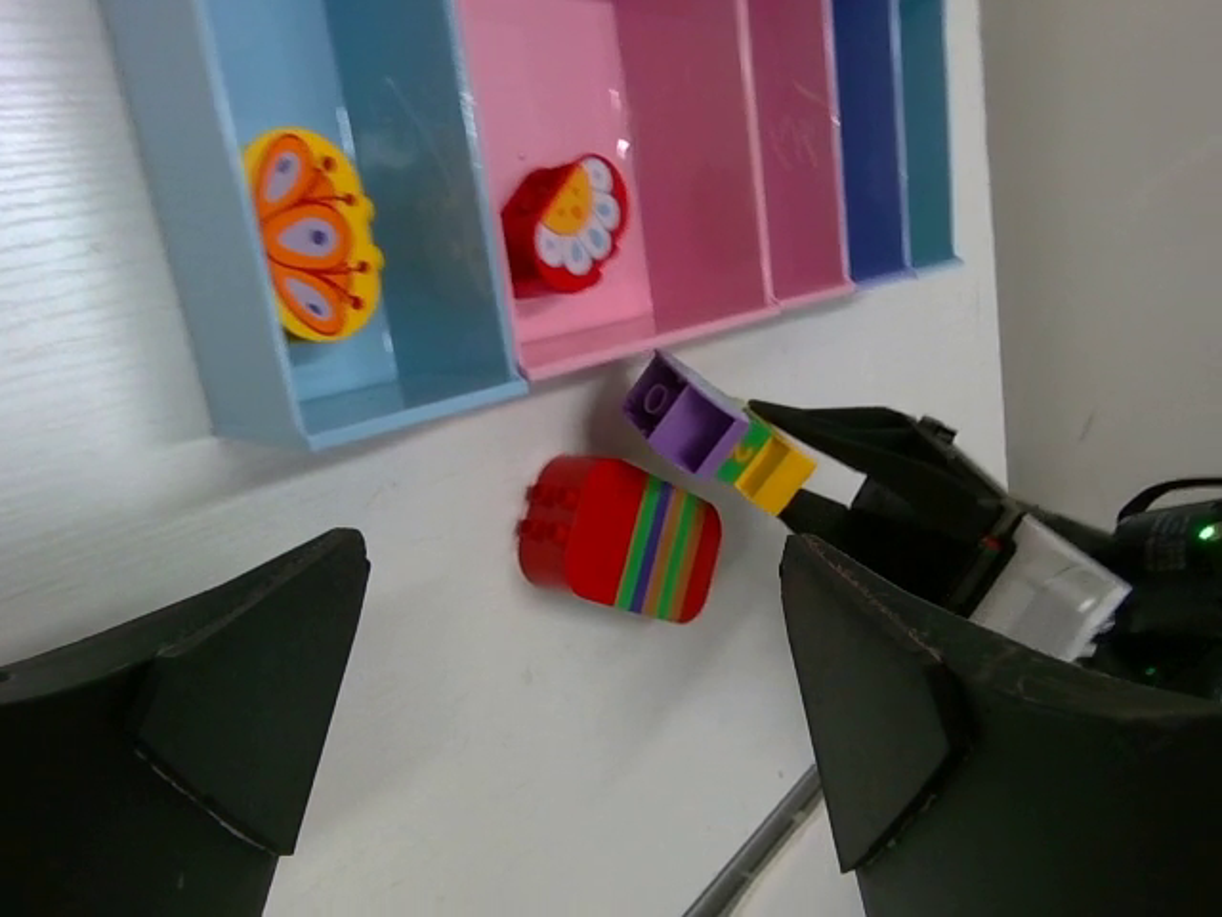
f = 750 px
The purple two-stud lego at pixel x=694, y=425 is roughly 4cm across.
Lengthwise, the purple two-stud lego at pixel x=694, y=425 comes in at around 5cm.
The purple two-stud lego at pixel x=694, y=425 sits 33cm from the camera.
